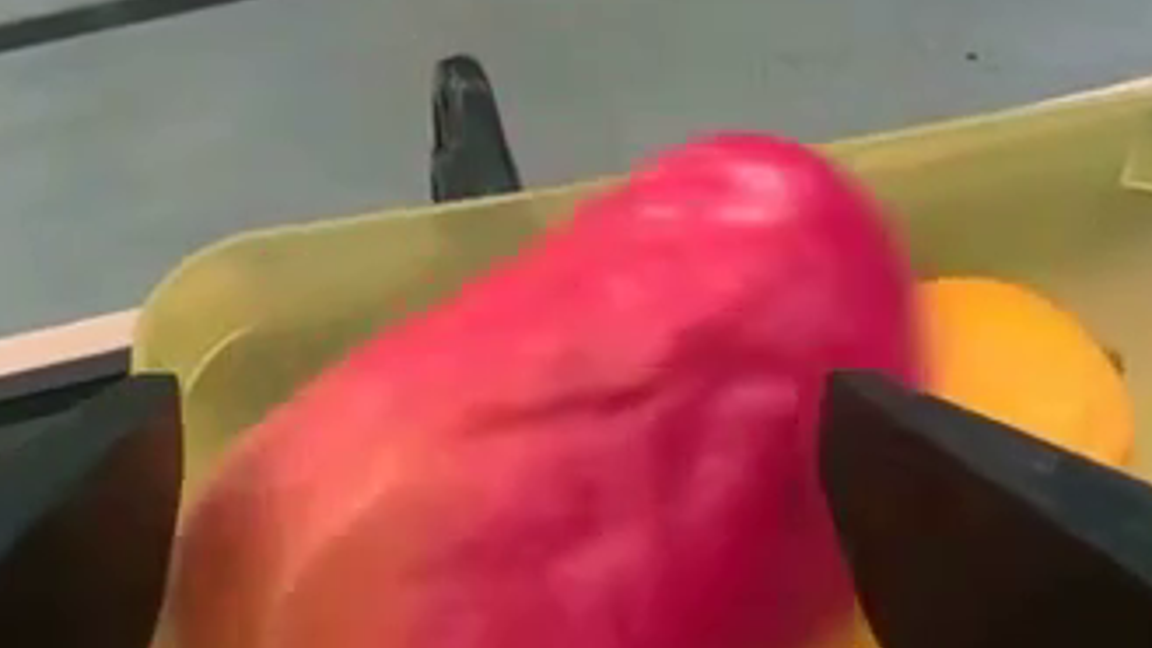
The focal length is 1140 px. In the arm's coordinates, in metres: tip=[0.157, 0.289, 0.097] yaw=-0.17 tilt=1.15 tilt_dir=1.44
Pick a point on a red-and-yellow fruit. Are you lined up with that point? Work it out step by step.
Red-and-yellow fruit: pixel (551, 457)
Where the gripper would land if lowered vertically: (519, 434)
Gap right in the image: about 0.003 m
Gap up in the image: about -0.001 m
Image right, in the arm's axes = (cos(yaw), sin(yaw)) = (cos(-0.17), sin(-0.17)) = (0.986, -0.169)
Image up, in the arm's axes = (-sin(yaw), cos(yaw)) = (0.169, 0.986)
Move = gap right * image right + gap up * image up = 0.003 * (0.986, -0.169) + (-0.001) * (0.169, 0.986) = (0.003, -0.001) m
Target = tip + move = (0.157, 0.289) + (0.003, -0.001) = (0.160, 0.288) m
Distance to move = sqrt(0.003^2 + (-0.001)^2) = 0.003 m
Lined up (within 0.02 m)? 0.003 < 0.02, so yes
